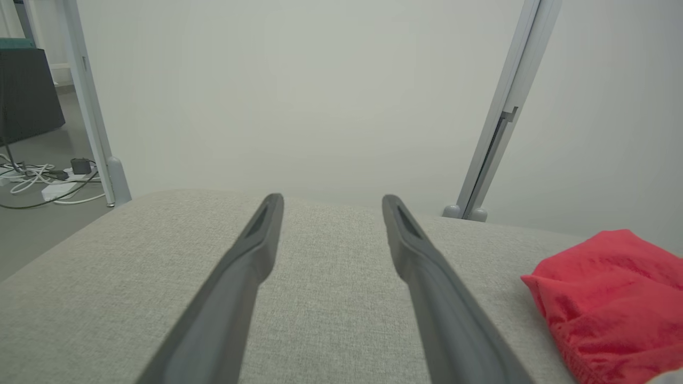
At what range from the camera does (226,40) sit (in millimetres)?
571

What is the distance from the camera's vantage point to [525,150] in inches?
23.81

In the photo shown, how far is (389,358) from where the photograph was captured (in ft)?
0.622

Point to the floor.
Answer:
[36,231]

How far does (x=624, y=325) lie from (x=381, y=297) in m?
0.170

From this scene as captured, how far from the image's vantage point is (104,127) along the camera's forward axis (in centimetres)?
70.4

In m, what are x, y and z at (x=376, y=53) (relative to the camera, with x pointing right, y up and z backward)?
(0.075, 0.277, -0.552)

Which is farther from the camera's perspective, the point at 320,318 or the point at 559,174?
the point at 559,174

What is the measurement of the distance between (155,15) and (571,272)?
2.740 feet

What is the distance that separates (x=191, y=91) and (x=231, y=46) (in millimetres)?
156

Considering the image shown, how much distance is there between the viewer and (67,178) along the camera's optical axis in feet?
3.361

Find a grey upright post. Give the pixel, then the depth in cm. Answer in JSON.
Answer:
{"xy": [496, 139], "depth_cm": 61.2}

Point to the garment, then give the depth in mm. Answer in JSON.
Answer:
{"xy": [613, 298], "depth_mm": 180}

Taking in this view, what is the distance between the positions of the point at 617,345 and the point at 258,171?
69.6 centimetres

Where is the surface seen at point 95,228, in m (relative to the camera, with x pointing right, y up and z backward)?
(-0.305, -0.054, -0.315)

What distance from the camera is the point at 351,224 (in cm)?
34.8

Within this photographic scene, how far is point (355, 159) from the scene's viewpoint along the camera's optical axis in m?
0.661

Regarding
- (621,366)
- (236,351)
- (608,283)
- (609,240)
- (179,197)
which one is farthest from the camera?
(179,197)

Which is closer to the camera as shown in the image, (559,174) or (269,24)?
(269,24)

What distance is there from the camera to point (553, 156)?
60.2 cm
